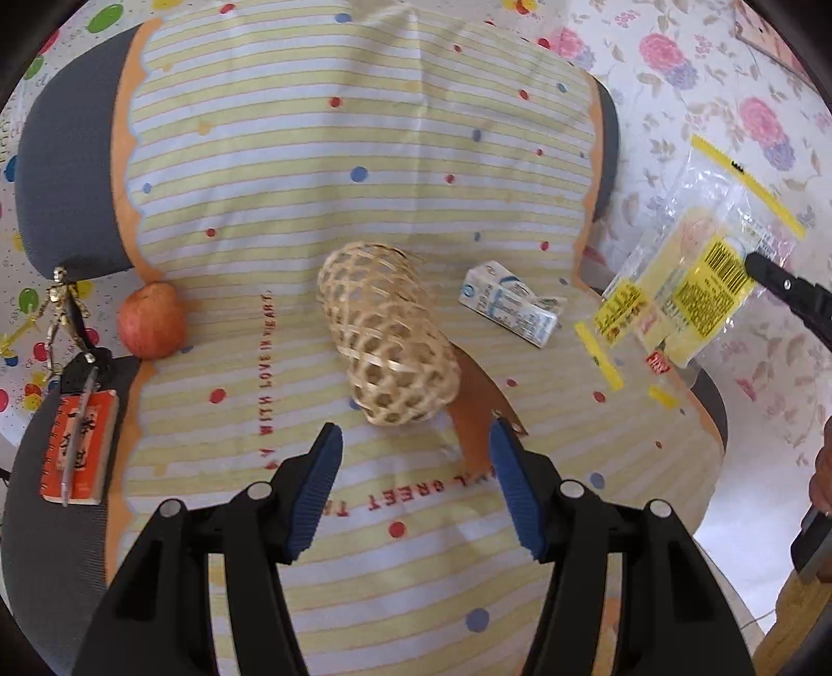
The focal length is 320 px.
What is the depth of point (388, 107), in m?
0.220
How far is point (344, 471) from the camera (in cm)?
18.1
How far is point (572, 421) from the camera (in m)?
0.242
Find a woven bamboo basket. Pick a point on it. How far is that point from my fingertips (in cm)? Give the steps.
Where the fingertips would meet: pixel (414, 434), depth ≈ 13.1 cm
Woven bamboo basket: pixel (403, 372), depth ≈ 17.2 cm
Forward = object depth - fingertip depth = 17.2 - 13.1 = 4.1 cm
Right of the fingertips ≈ -0.6 cm
Down from the fingertips ≈ -2.3 cm
Straight-line distance = √(forward² + right² + down²) = √(4.1² + (-0.6)² + (-2.3)²) = 4.7 cm
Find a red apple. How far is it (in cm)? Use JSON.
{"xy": [151, 315], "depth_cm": 21.2}
